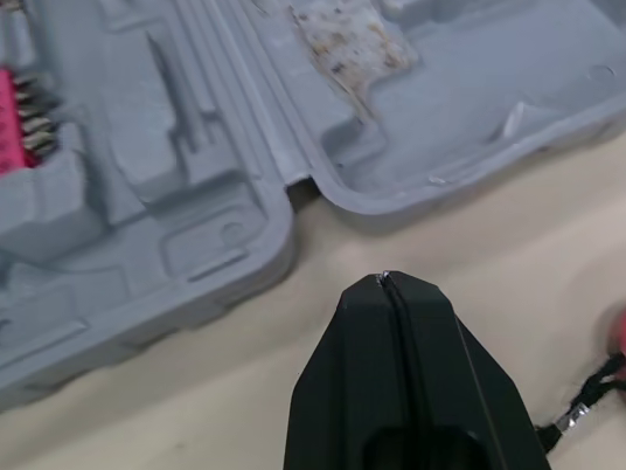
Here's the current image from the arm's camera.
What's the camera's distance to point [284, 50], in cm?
14.9

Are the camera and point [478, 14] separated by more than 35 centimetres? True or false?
False.

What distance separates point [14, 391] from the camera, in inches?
4.4

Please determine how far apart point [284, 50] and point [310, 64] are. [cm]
1.0

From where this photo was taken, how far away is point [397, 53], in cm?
15.2

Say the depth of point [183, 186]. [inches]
5.3

